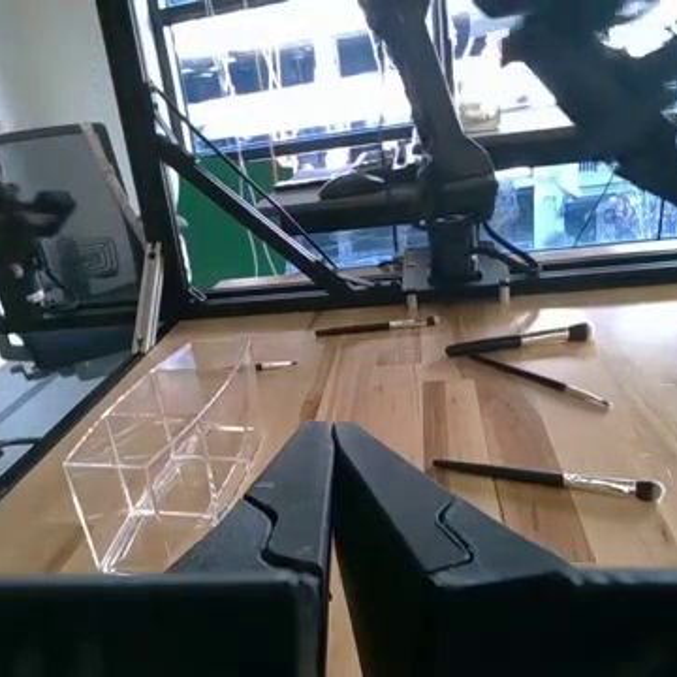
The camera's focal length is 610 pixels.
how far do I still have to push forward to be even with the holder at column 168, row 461 Estimated 31.7 cm.
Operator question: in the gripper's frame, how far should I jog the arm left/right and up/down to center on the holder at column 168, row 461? The gripper should go 9.8 cm left and 19.8 cm down.
